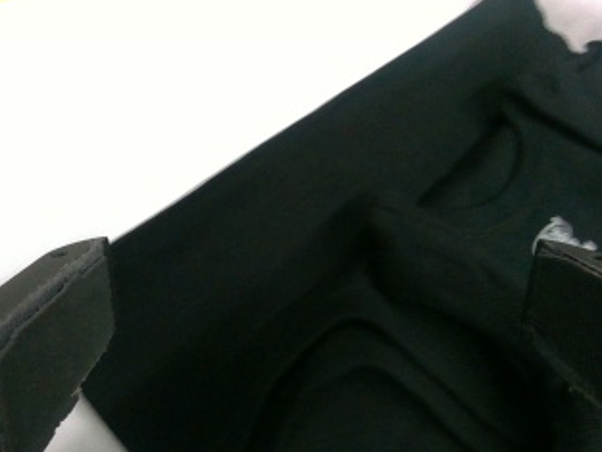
Estimate the distance from the camera to the spot at pixel column 552, row 187. Roughly is fine. Spell it out.

twenty-four centimetres

Estimate the distance from the camera to the spot at pixel column 237, row 360. Roughly is fine. Spell it out.

fifteen centimetres

Estimate the distance from the camera to the spot at pixel column 526, row 414. Roughly is fine. Spell it out.

seventeen centimetres

Estimate the distance from the camera to the spot at pixel column 493, row 402. Roughly is fine. Spell it out.

seventeen centimetres

Estimate the distance from the camera to the spot at pixel column 181, row 58. Roughly is fine. Spell it out.

twenty-one centimetres

Estimate the distance from the camera to the spot at pixel column 577, row 327. Roughly is fine. Spell it out.

eight centimetres

Find the distance between the spot at pixel column 552, row 187 and the spot at pixel column 526, row 414. Roughly is fine. Spell it out.

thirteen centimetres

